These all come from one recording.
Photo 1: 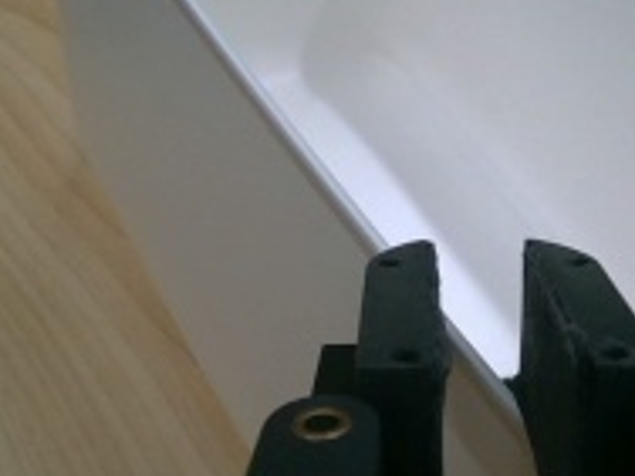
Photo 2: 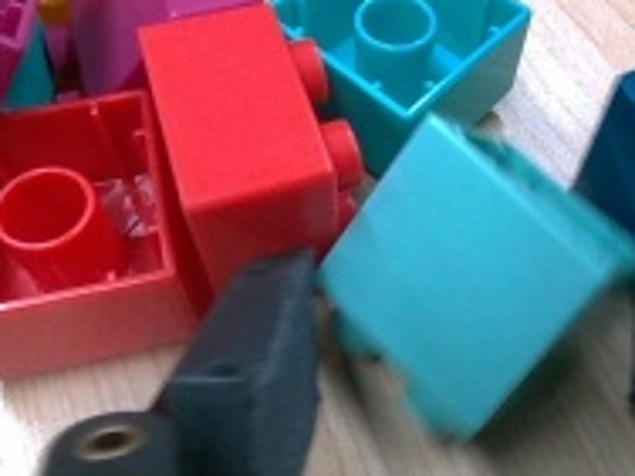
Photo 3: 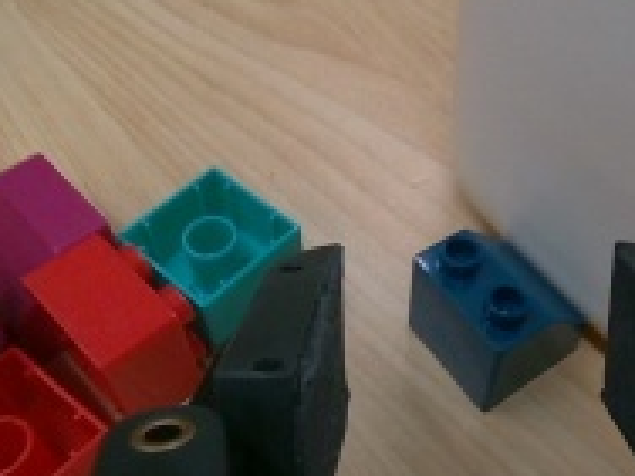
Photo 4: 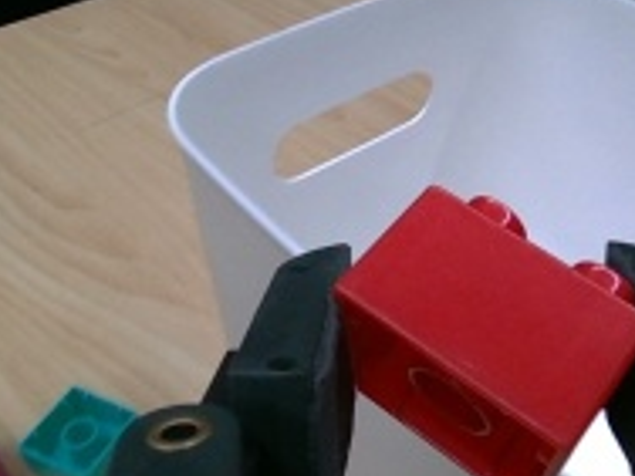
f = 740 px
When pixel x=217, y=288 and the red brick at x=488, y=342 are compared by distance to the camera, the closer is the red brick at x=488, y=342.
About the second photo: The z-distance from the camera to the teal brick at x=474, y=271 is 8.6cm.
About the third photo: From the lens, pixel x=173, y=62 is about 25.9cm away.
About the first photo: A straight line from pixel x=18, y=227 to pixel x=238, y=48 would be 11.8cm long.
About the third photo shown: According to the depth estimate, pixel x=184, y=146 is 23.4cm from the camera.
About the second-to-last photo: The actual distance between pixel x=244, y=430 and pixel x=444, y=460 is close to 10.5cm.
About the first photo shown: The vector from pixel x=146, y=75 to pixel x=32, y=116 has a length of 14.6cm.
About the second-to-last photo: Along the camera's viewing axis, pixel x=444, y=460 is 16.6cm out.
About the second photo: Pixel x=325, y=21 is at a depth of 12.9cm.
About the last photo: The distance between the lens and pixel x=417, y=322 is 8.5cm.
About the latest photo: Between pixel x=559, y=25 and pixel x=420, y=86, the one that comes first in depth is pixel x=559, y=25.
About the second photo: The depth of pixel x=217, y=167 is 8.7cm.
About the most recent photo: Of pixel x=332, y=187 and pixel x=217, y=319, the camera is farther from pixel x=217, y=319.
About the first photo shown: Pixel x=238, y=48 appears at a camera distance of 33.0cm.
